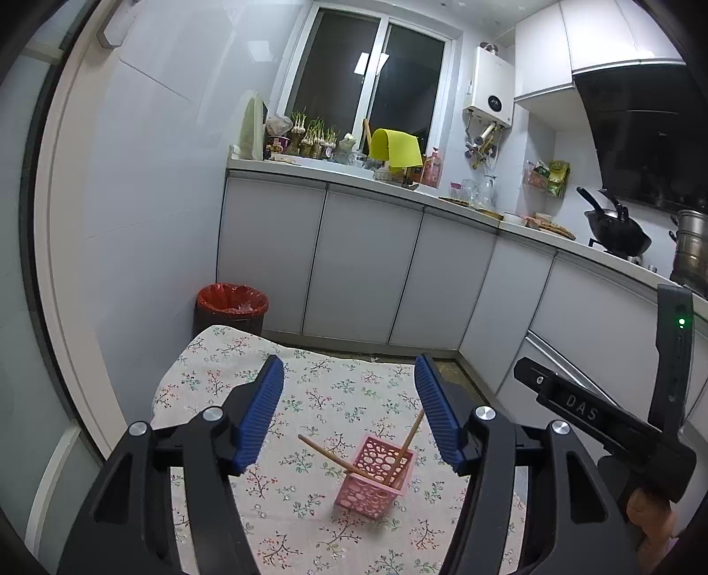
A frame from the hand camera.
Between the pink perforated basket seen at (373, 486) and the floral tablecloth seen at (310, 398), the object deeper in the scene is the floral tablecloth.
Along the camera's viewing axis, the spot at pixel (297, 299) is 113.4 centimetres out.
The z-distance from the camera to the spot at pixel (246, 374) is 52.2 centimetres.
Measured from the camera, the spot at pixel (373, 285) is 115.6 centimetres away.
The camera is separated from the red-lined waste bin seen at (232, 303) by 97.7 centimetres.
